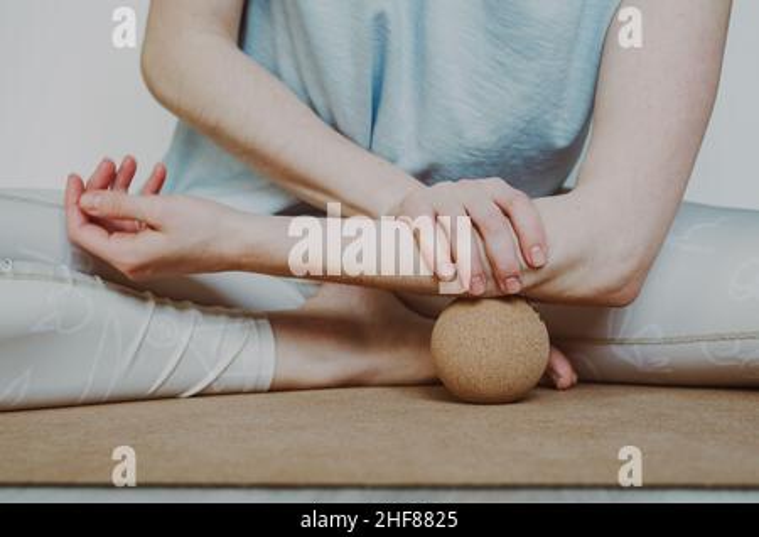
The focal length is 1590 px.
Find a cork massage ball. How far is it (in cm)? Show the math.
Position in the image: (489, 350)
Opposite edges: (432, 352), (549, 348)
Size in pixels = sqrt((549 - 432)**2 + (352 - 348)**2) = 117 px
Real size ~ 7.0 cm
Depth = focal length * real size / size in pixels = 1590 * 7.0 / 117 = 95.1 cm
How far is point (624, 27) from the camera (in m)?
1.03
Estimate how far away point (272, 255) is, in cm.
97.8
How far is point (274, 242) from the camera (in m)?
0.97
